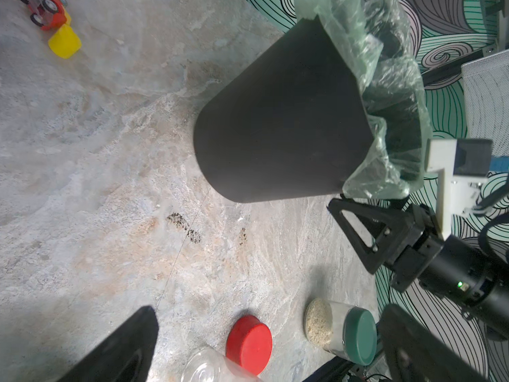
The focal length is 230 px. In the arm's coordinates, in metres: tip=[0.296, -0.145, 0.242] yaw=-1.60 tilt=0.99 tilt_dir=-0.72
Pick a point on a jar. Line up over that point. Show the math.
Jar: at (338, 325)
Spot straight below the gripper: (124, 268)
Offset right in the picture: about 0.329 m
Offset up in the picture: about -0.109 m
Picture right, in the arm's axes = (cos(yaw), sin(yaw)) = (cos(-1.60), sin(-1.60)) = (-0.029, -1.000)
Picture up, in the arm's axes = (-sin(yaw), cos(yaw)) = (1.000, -0.029)
Move = offset right * picture right + offset up * picture up = 0.329 * (-0.029, -1.000) + (-0.109) * (1.000, -0.029) = (-0.119, -0.326) m
Goal = tip + move = (0.296, -0.145) + (-0.119, -0.326) = (0.177, -0.471) m
Distance to move = sqrt((-0.119)^2 + (-0.326)^2) = 0.347 m
Lined up before the move (within 0.02 m)? 0.347 >= 0.02, so no
